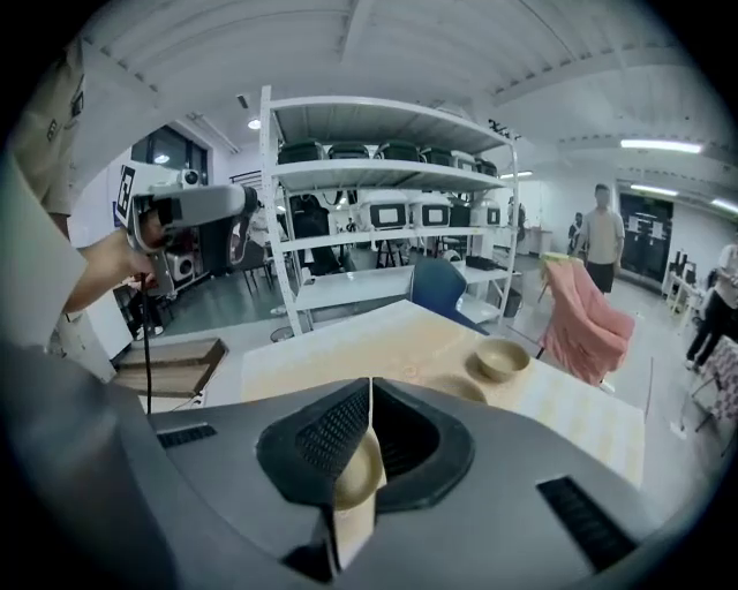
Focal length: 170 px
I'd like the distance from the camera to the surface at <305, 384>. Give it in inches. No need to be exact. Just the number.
13
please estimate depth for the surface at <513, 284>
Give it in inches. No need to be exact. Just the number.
94
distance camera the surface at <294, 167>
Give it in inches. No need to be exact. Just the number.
30
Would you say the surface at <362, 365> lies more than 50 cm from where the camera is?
nope
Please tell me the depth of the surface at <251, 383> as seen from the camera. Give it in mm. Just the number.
334
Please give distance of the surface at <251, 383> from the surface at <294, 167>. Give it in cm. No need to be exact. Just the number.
99
